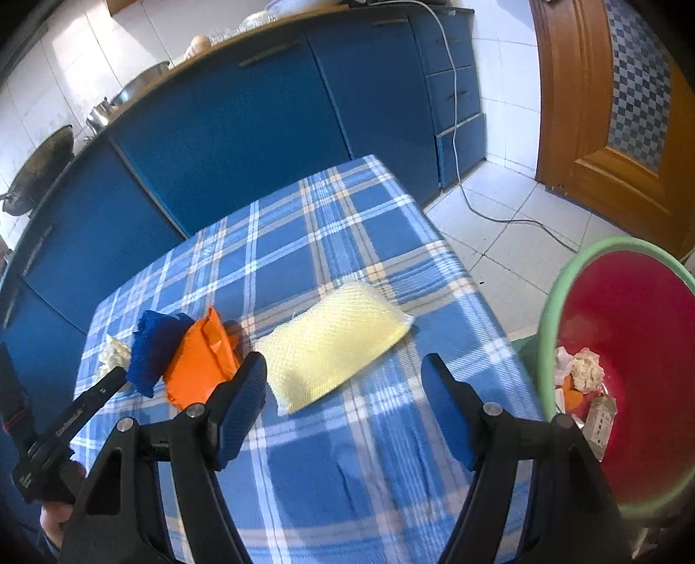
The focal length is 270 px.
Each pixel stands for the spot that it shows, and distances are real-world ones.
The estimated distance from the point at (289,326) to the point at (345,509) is 113 millimetres.
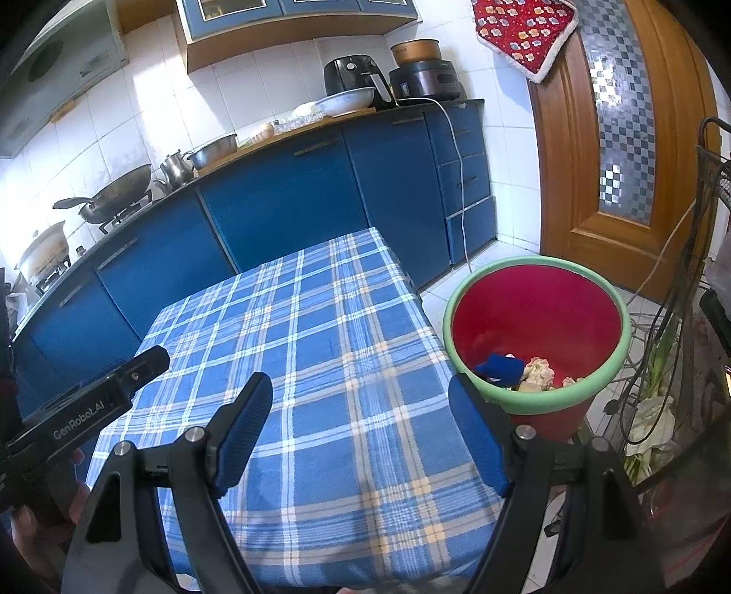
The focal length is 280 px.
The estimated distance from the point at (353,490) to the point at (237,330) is 308 millimetres.
